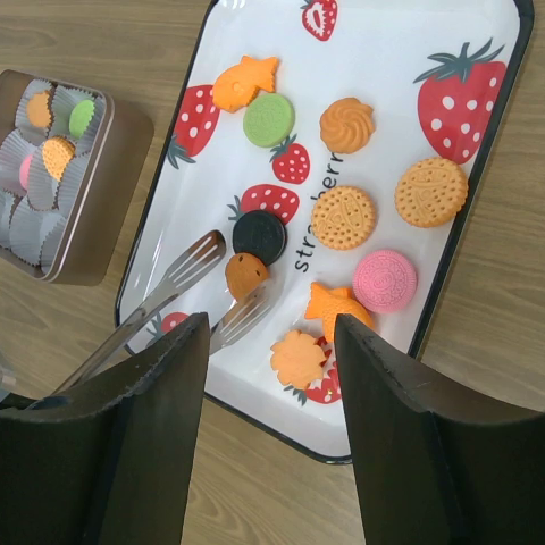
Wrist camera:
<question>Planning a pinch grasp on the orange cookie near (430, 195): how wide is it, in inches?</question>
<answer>roughly 1.8 inches</answer>
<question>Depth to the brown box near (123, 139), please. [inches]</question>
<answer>roughly 15.8 inches</answer>
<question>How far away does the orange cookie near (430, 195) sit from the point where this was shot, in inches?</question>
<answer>roughly 11.3 inches</answer>
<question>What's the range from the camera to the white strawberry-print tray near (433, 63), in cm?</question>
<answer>roughly 31.0 centimeters</answer>
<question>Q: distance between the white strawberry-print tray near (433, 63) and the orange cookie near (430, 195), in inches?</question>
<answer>roughly 4.0 inches</answer>
